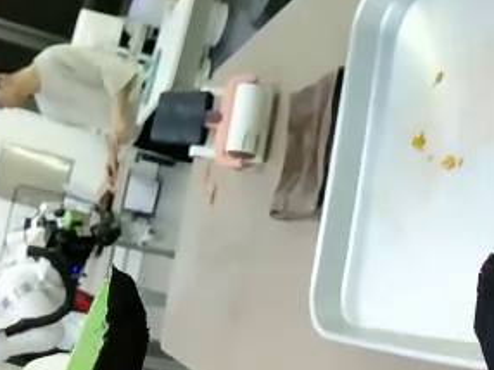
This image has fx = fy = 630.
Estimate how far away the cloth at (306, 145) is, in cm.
74.2
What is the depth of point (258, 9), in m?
3.103
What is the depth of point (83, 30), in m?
5.356
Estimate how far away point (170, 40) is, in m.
2.235
